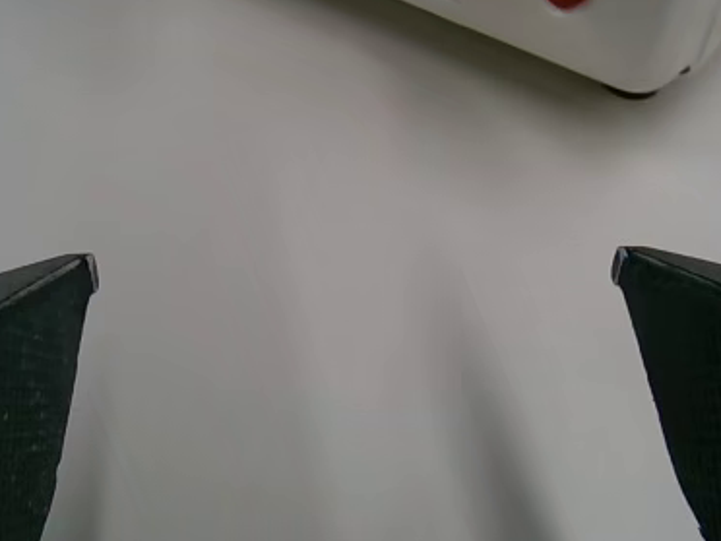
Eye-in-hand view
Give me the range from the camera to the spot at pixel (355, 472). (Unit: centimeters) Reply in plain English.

Close to 15.0 centimetres.

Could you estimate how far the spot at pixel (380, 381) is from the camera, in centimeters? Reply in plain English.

The spot at pixel (380, 381) sits about 16.3 centimetres away.

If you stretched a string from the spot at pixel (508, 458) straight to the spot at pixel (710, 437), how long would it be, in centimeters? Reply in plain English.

Around 7.2 centimetres, point to point.

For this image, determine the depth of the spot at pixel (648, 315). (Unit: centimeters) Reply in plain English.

I'd say 9.8 centimetres.

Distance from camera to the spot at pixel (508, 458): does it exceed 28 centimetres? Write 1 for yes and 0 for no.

0

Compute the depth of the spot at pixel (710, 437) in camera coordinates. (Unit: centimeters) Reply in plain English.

About 8.3 centimetres from the camera.

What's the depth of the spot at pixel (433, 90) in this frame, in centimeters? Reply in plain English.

Depth: 22.3 centimetres.

